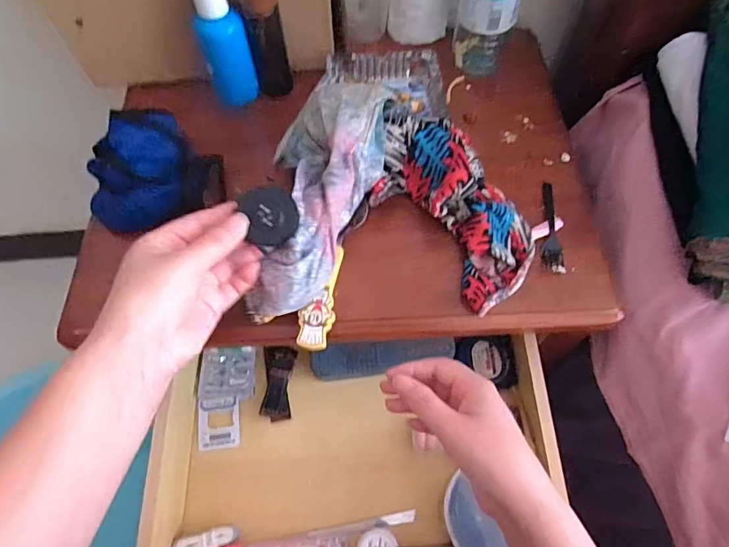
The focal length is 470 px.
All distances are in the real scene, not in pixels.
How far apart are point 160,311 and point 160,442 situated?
20.3cm

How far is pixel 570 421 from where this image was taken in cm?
58.9

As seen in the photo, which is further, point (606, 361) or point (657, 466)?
point (606, 361)

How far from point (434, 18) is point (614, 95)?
0.23 m

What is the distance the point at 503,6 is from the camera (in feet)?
1.53

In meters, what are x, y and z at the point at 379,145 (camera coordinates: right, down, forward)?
(0.015, -0.117, 0.429)

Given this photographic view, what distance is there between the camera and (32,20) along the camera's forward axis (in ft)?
2.47

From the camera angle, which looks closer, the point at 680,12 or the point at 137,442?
the point at 137,442

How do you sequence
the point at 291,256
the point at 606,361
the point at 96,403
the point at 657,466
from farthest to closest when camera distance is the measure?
the point at 606,361 > the point at 657,466 > the point at 291,256 > the point at 96,403

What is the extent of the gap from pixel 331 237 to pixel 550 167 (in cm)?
24.8

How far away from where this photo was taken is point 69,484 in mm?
264

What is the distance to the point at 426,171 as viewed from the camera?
17.06 inches

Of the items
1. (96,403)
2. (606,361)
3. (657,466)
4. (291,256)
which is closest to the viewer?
(96,403)

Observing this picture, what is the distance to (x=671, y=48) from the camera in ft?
1.50

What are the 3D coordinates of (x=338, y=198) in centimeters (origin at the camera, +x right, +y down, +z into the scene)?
(-2.0, -6.2, 39.0)

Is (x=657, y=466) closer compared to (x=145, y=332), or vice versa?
(x=145, y=332)

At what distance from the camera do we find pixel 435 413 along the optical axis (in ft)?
1.05

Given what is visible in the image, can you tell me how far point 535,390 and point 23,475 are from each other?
15.81 inches

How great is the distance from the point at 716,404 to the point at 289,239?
1.302 ft

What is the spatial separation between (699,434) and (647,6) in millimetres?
414

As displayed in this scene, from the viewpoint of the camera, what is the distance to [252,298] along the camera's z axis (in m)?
0.38

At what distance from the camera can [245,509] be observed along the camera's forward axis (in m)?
0.48

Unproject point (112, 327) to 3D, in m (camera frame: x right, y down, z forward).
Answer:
(-0.149, 0.032, 0.287)
